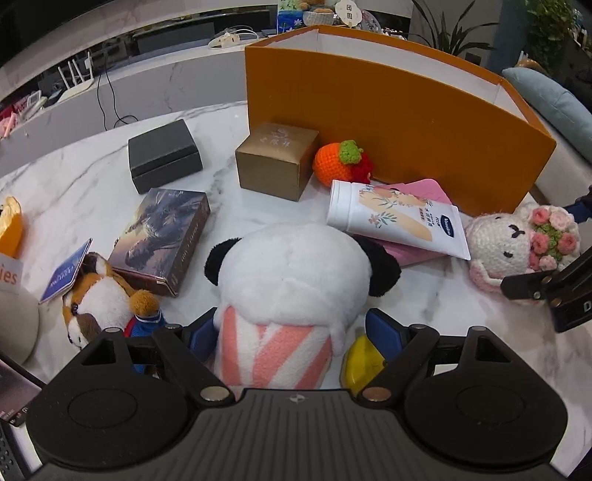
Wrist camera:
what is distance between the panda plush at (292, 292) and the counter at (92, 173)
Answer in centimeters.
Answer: 32.1 cm
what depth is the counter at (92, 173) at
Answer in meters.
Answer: 0.272 m
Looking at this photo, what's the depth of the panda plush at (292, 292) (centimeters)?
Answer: 11.6 cm
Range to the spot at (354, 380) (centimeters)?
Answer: 14.0 cm
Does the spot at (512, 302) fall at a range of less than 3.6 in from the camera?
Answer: nope
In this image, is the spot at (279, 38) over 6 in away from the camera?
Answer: yep
